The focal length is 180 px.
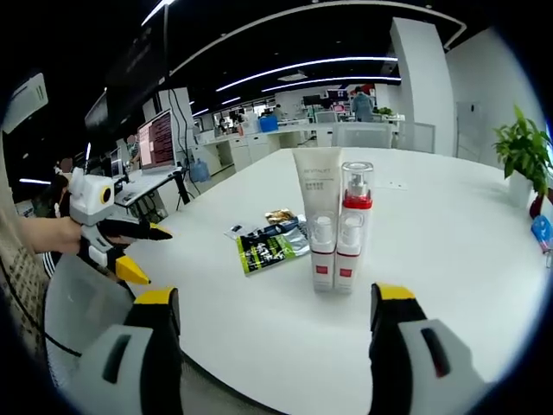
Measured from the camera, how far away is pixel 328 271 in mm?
207

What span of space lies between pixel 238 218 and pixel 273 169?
40.9cm

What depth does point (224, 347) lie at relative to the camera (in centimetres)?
17.7

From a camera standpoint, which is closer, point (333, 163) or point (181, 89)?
point (333, 163)

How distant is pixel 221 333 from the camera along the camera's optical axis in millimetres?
196

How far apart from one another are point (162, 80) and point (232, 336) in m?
0.614

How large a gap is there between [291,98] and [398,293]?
6086 millimetres

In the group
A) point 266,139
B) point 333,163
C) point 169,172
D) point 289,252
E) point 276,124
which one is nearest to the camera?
point 333,163

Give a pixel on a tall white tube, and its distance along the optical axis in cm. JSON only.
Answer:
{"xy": [316, 186], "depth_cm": 21.8}

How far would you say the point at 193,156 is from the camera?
357.0cm

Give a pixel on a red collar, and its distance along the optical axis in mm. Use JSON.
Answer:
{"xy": [357, 201], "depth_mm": 196}

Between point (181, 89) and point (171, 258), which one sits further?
point (181, 89)

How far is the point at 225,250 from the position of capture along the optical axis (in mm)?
364

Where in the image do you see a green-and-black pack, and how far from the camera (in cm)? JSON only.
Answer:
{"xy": [263, 249], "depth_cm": 34.2}

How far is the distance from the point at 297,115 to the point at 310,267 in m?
5.784

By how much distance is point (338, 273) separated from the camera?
0.203 meters

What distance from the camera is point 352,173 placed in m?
0.192

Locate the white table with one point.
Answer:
(449, 259)

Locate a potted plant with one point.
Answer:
[522,147]

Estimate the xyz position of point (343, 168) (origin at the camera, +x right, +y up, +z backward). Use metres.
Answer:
(0.081, 0.046, -0.199)

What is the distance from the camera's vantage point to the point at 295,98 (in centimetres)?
500.7

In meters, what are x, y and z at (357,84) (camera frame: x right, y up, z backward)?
(2.593, 3.837, -4.285)
